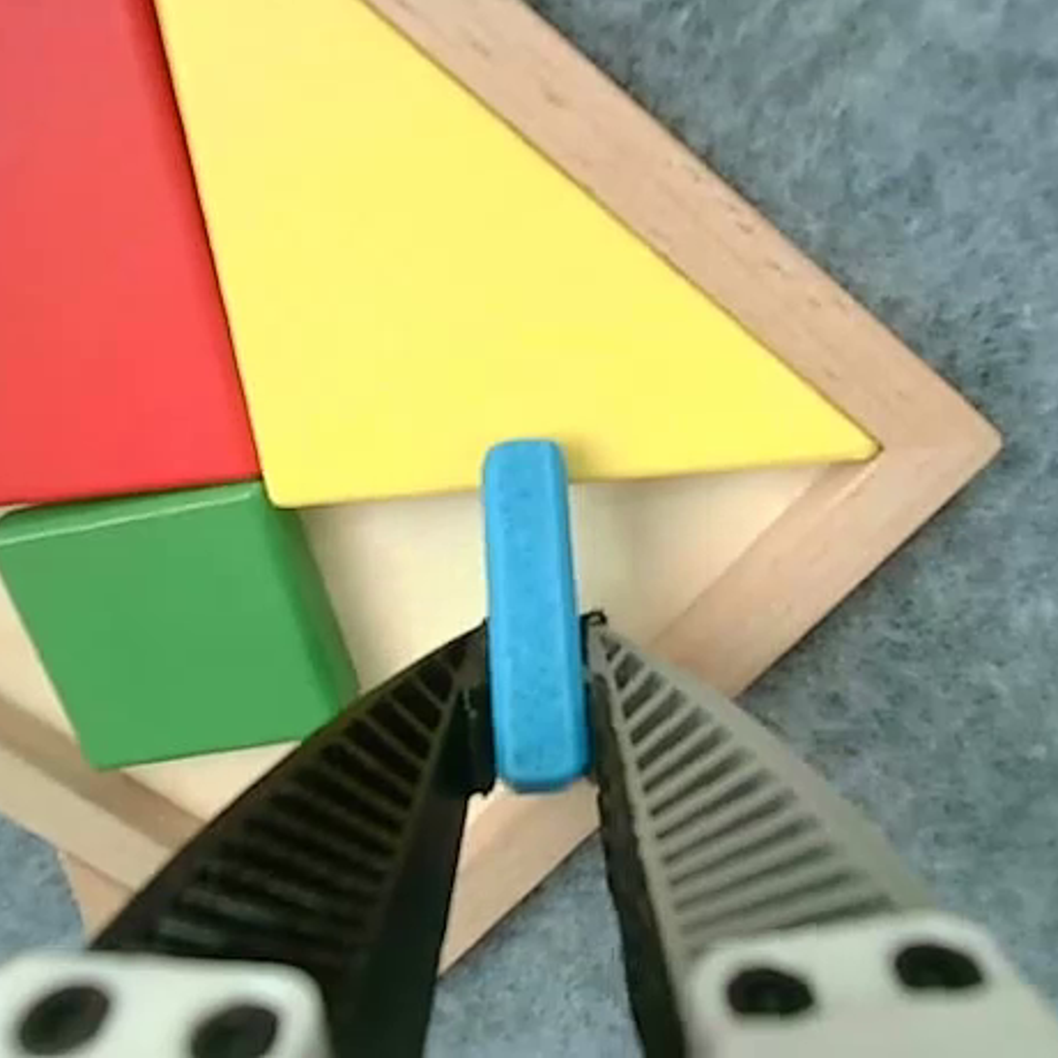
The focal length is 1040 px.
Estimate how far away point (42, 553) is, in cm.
12.1
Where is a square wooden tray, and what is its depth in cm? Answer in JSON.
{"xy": [714, 569], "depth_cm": 12.7}
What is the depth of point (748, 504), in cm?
12.3
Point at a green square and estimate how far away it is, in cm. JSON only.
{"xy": [178, 615], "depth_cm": 12.3}
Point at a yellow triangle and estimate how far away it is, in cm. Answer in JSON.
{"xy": [433, 293], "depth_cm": 10.8}
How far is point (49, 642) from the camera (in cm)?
12.6
